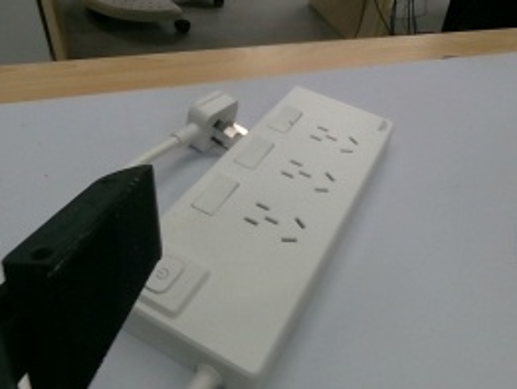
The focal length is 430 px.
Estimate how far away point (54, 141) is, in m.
0.29
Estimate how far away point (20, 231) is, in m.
0.24
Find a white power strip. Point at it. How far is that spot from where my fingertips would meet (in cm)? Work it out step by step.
Where the fingertips would meet: at (332, 183), depth ≈ 11.2 cm
White power strip: at (250, 225), depth ≈ 23.0 cm
Ahead = object depth − fingertip depth = 23.0 − 11.2 = 11.8 cm
Right of the fingertips ≈ -3.3 cm
Down from the fingertips ≈ 2.9 cm
Total distance = √(ahead² + right² + down²) = √(11.8² + (-3.3)² + 2.9²) = 12.6 cm
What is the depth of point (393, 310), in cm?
23.0
